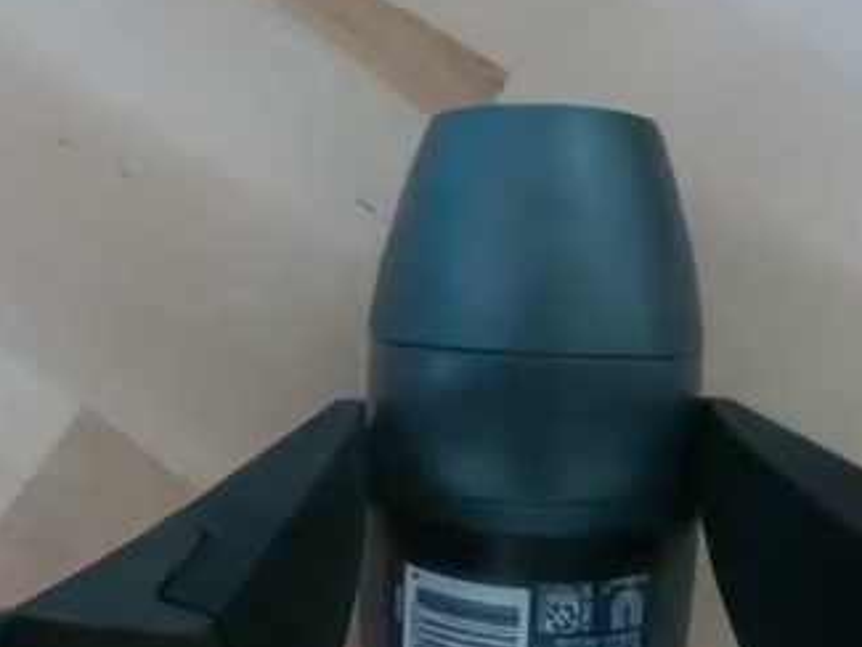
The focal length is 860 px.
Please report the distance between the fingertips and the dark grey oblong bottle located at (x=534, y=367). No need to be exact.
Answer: 2 centimetres.
